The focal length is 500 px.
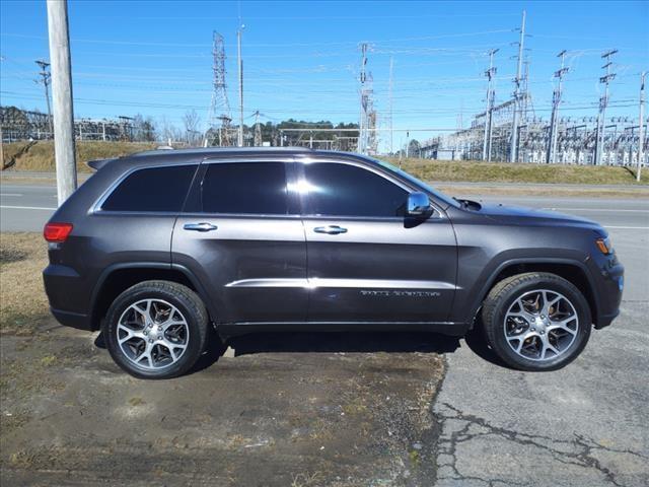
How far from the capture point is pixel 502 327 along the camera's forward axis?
4.00 metres

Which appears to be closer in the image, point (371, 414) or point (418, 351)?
point (371, 414)

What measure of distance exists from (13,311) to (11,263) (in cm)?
251

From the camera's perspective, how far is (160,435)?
323 cm

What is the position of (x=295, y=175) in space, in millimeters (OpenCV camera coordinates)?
(-235, -555, 4051)

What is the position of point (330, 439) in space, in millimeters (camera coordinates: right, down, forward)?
(35, 1238, 3148)

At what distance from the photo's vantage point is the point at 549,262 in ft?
13.0

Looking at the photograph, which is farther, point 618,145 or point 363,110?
point 618,145

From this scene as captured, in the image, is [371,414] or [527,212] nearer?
[371,414]

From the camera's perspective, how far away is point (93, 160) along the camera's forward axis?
4527mm

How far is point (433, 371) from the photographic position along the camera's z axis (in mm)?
4086

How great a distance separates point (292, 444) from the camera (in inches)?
122

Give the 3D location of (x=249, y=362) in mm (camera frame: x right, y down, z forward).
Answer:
(-644, 1030, 4316)

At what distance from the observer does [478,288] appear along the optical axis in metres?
3.94

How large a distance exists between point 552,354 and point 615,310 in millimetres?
630

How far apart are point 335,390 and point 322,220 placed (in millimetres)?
1300

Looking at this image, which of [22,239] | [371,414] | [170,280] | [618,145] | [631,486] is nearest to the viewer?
[631,486]

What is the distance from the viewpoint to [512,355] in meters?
4.05

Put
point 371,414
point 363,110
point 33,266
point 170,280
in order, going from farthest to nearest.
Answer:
point 363,110
point 33,266
point 170,280
point 371,414

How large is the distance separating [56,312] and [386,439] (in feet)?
9.35

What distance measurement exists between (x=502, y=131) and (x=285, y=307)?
6285 centimetres

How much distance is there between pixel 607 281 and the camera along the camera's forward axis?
4031 millimetres

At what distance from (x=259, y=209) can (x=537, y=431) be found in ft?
8.29
